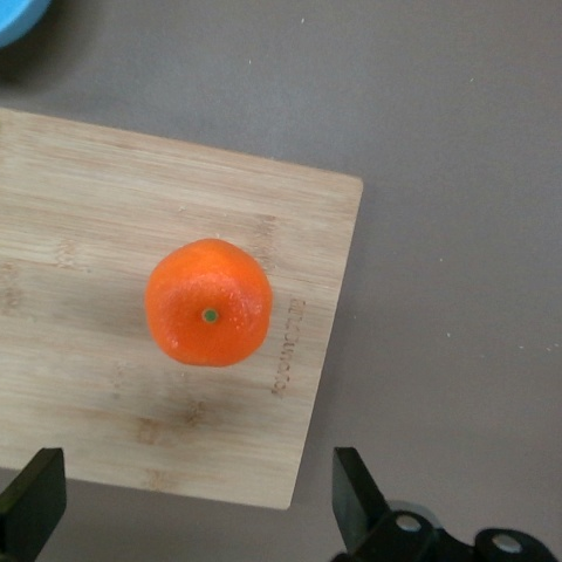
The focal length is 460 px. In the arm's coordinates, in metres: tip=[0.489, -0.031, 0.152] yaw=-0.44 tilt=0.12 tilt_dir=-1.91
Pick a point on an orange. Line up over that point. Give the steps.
Orange: pixel (207, 297)
Where the gripper would land: (207, 365)
Offset right in the picture ~ 0.001 m
Offset up in the picture ~ 0.040 m
Picture right, in the arm's axes = (cos(yaw), sin(yaw)) = (cos(-0.44), sin(-0.44)) = (0.905, -0.426)
Picture up, in the arm's axes = (-sin(yaw), cos(yaw)) = (0.426, 0.905)
Move = offset right * picture right + offset up * picture up = 0.001 * (0.905, -0.426) + 0.040 * (0.426, 0.905) = (0.018, 0.036) m
Target = tip + move = (0.489, -0.031) + (0.018, 0.036) = (0.507, 0.005) m
Length of the move = sqrt(0.018**2 + 0.036**2) = 0.040 m
Already lined up (within 0.02 m)? 0.040 >= 0.02, so no
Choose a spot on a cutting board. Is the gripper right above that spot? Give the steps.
Cutting board: pixel (88, 204)
Where the gripper would land: (207, 365)
Offset right in the picture ~ -0.075 m
Offset up in the picture ~ 0.089 m
Picture right, in the arm's axes = (cos(yaw), sin(yaw)) = (cos(-0.44), sin(-0.44)) = (0.905, -0.426)
Picture up, in the arm's axes = (-sin(yaw), cos(yaw)) = (0.426, 0.905)
Move = offset right * picture right + offset up * picture up = -0.075 * (0.905, -0.426) + 0.089 * (0.426, 0.905) = (-0.030, 0.112) m
Target = tip + move = (0.489, -0.031) + (-0.030, 0.112) = (0.459, 0.081) m
Length of the move = sqrt((-0.030)**2 + 0.112**2) = 0.116 m
Lined up (within 0.02 m)? 0.116 >= 0.02, so no
